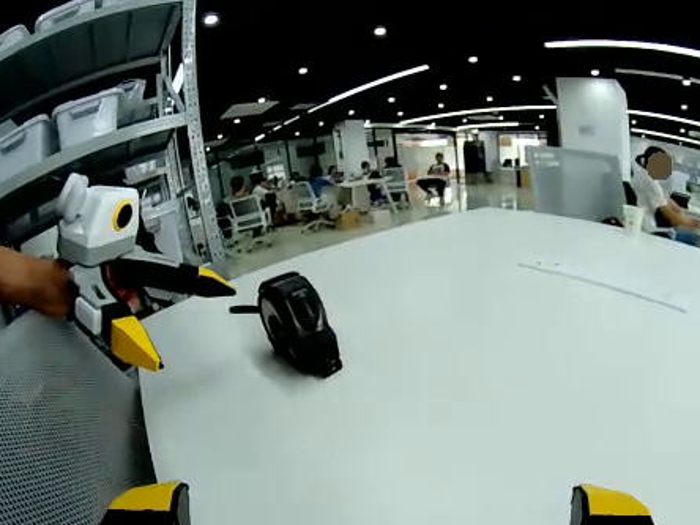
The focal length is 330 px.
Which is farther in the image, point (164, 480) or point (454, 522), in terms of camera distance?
point (164, 480)

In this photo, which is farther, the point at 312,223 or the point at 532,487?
the point at 312,223

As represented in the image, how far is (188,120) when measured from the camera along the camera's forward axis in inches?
40.05

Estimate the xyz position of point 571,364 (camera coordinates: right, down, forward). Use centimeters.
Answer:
(19.3, 8.3, 23.5)

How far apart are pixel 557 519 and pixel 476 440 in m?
0.08

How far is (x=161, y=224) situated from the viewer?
1223 mm

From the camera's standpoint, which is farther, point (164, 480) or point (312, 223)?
point (312, 223)

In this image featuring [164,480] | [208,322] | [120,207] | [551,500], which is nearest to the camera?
[551,500]

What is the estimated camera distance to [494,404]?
21.5 cm

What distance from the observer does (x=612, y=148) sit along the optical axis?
109.73 inches

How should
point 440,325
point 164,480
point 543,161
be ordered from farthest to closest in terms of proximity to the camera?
point 543,161, point 440,325, point 164,480

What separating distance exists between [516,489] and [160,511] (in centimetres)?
18.2

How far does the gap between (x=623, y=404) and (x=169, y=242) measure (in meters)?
1.47

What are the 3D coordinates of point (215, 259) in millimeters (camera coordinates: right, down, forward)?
(-516, -27, 1213)

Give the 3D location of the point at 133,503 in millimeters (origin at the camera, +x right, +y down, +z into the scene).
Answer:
(-71, 69, 67)

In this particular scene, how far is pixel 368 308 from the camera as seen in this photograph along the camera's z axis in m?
0.41

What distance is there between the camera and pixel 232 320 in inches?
18.38

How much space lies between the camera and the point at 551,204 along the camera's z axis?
108.2 cm

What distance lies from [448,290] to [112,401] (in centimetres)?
43.0

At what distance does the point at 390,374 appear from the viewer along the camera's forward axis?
0.27m

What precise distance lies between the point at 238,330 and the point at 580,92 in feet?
14.70

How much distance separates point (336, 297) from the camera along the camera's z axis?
46.8cm

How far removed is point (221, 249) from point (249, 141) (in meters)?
4.89
